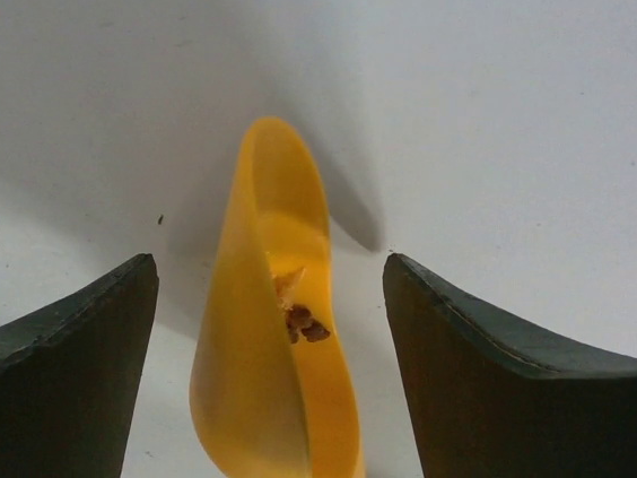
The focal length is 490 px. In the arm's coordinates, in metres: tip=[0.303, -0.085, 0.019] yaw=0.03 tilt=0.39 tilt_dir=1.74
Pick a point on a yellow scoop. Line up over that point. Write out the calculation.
Yellow scoop: at (272, 392)
Spot straight below the gripper: (269, 264)
Error right in the image ≈ 0.003 m
Error up in the image ≈ 0.001 m
Image right, in the arm's axes = (cos(yaw), sin(yaw)) = (cos(0.03), sin(0.03)) = (1.000, 0.030)
Image up, in the arm's axes = (-sin(yaw), cos(yaw)) = (-0.030, 1.000)
Move = error right * image right + error up * image up = 0.003 * (1.000, 0.030) + 0.001 * (-0.030, 1.000) = (0.003, 0.001) m
New position = tip + move = (0.303, -0.085) + (0.003, 0.001) = (0.306, -0.084) m
Length of the move = sqrt(0.003^2 + 0.001^2) = 0.003 m
Lined up already (within 0.02 m)? 0.003 < 0.02, so yes
